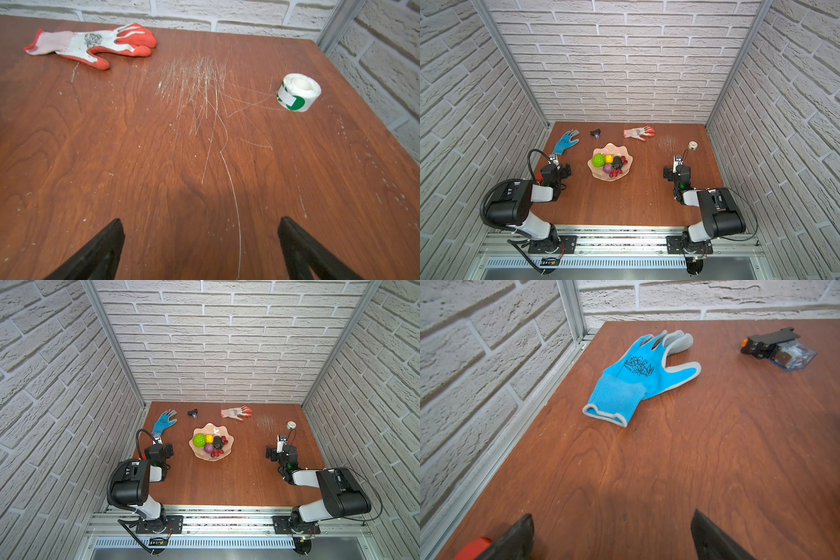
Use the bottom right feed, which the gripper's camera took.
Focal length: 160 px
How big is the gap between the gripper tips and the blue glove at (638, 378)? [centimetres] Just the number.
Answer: 18.6
